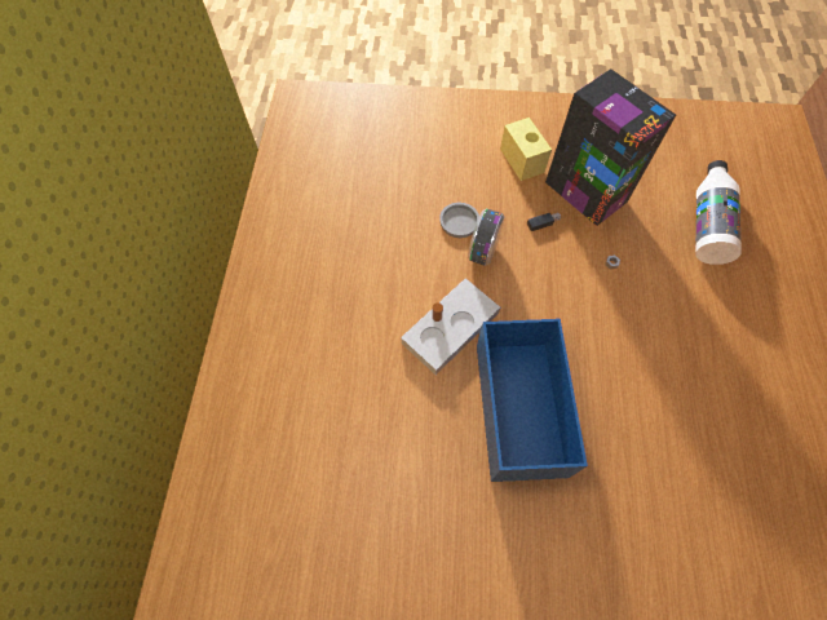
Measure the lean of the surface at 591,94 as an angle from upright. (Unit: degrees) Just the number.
89
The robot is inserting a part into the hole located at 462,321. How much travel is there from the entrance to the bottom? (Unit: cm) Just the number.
0.5
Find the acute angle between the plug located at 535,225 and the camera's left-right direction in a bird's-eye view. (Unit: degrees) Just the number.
20
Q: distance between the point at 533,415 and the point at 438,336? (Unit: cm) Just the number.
17.5
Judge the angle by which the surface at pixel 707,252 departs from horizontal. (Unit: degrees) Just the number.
90
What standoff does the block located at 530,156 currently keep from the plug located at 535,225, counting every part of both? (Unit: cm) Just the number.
8.6
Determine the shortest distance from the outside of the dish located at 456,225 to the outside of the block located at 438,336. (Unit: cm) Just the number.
8.8
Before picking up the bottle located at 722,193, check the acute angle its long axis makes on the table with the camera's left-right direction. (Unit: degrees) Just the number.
76
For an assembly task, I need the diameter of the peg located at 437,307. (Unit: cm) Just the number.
1.6
